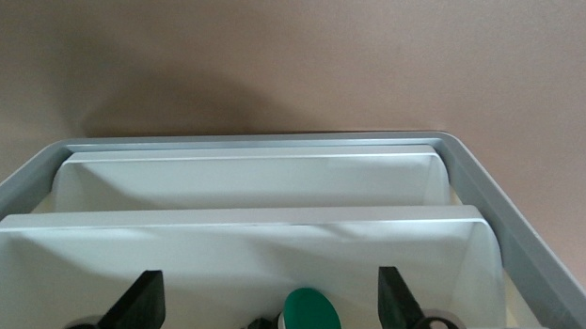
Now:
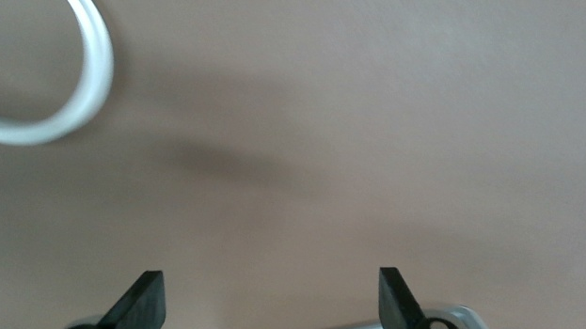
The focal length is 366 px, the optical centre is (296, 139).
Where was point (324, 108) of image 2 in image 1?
out of view
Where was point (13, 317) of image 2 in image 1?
out of view
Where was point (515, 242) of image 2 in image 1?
[563, 35]
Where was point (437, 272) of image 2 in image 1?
[420, 66]
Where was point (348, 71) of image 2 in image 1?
out of view
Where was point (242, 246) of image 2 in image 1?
out of view
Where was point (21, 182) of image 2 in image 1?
out of view
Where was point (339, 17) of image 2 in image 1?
out of view
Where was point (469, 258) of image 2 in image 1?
[478, 52]
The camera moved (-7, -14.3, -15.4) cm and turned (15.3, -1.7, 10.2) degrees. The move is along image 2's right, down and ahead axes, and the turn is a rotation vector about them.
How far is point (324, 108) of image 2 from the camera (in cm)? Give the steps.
Match in image 1: out of view, so can't triangulate
Depth ~ 34.3 cm
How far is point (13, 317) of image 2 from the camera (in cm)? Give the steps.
Match in image 1: out of view, so can't triangulate
Depth ~ 39.1 cm
